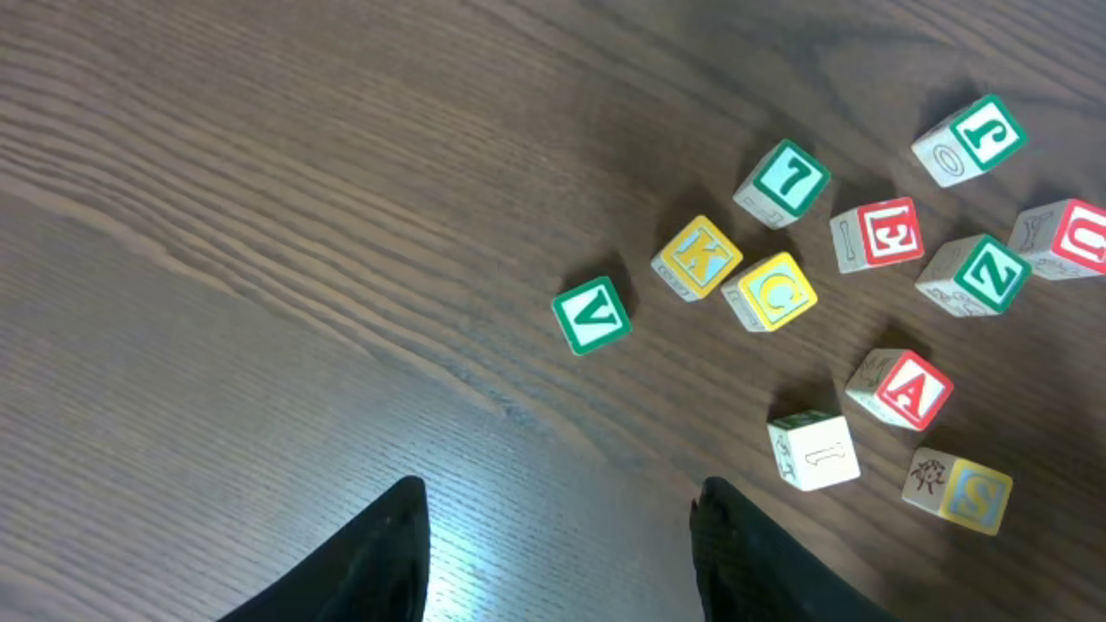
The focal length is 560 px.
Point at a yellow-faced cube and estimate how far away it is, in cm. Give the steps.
Location: (769, 292)
Endpoints: (736, 315), (802, 274)
Apparent size = sqrt((802 - 736)^2 + (315 - 274)^2) = 78 px
Physical size: about 3.7 cm
Distance = focal length * physical size / apparent size = 560 * 3.7 / 78 = 26.6 cm
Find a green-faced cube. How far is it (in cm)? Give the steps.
Location: (973, 277)
Endpoints: (949, 312), (999, 242)
Apparent size = sqrt((999 - 949)^2 + (312 - 242)^2) = 86 px
Physical size: about 4.1 cm
Distance = focal length * physical size / apparent size = 560 * 4.1 / 86 = 26.7 cm
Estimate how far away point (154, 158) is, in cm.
30.4
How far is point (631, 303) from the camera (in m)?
0.30
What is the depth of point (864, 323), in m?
0.30
